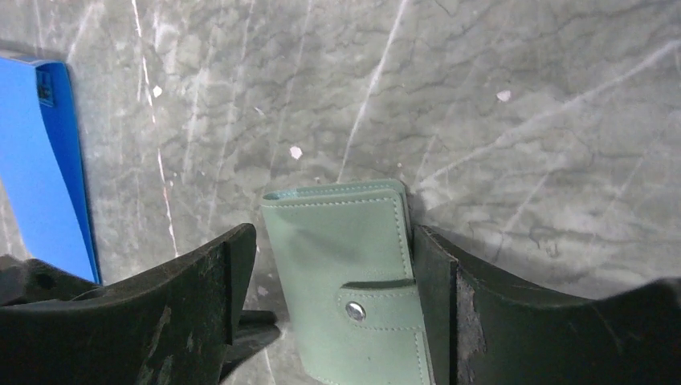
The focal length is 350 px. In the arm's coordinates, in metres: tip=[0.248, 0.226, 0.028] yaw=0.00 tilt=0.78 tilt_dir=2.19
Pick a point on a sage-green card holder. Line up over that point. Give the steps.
Sage-green card holder: pixel (336, 224)
Spot straight below the gripper: (340, 230)
Error right in the image ≈ -0.002 m
Error up in the image ≈ 0.002 m
Image right, in the arm's axes = (cos(yaw), sin(yaw)) = (cos(0.00), sin(0.00)) = (1.000, 0.000)
Image up, in the arm's axes = (-sin(yaw), cos(yaw)) = (0.000, 1.000)
Move = error right × image right + error up × image up = -0.002 × (1.000, 0.000) + 0.002 × (0.000, 1.000) = (-0.002, 0.002) m
Target = tip + move = (0.248, 0.226) + (-0.002, 0.002) = (0.246, 0.228) m
Distance to move = √((-0.002)² + 0.002²) = 0.003 m
Lined up before the move (within 0.02 m)? 0.003 < 0.02, so yes
